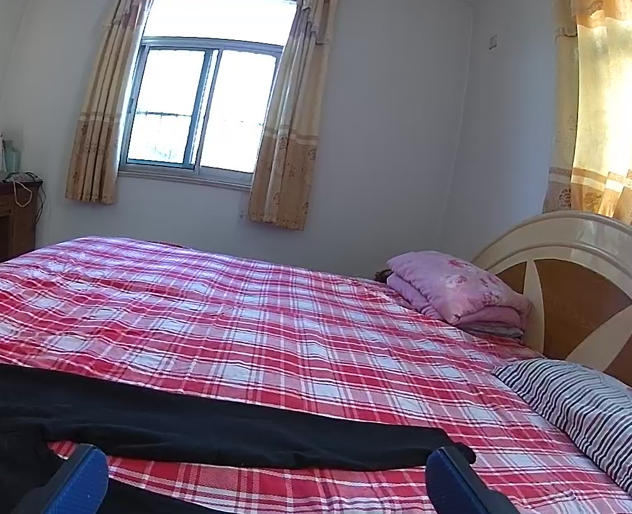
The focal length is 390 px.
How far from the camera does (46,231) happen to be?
7.620 feet

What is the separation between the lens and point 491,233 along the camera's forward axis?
1.903 meters

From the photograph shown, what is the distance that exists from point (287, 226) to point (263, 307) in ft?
4.558

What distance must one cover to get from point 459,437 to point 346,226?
199.9cm

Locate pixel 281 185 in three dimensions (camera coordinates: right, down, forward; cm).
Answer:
(-20.4, -44.2, 234.0)

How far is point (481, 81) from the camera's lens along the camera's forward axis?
7.281ft

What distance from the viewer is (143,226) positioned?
2420 millimetres

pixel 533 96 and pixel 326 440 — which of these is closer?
pixel 326 440

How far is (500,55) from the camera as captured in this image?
6.524 feet

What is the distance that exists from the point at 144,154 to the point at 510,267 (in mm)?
2334

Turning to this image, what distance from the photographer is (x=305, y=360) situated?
767mm

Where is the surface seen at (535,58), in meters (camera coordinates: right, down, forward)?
(1.180, -1.114, 1.614)

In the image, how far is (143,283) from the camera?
1.019 meters

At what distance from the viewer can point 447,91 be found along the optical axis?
2.458 metres

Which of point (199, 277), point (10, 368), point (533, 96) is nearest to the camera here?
point (10, 368)

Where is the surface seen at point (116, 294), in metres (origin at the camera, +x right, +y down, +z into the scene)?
(-0.504, 0.081, 0.886)

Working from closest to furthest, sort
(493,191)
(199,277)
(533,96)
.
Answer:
(199,277), (533,96), (493,191)

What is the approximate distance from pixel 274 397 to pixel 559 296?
117.0 cm

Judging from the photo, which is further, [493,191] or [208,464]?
[493,191]

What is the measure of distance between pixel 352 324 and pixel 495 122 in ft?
5.547

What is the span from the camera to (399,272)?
1.639 meters

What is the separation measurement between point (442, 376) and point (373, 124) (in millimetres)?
1991

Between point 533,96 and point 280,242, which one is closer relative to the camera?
point 533,96
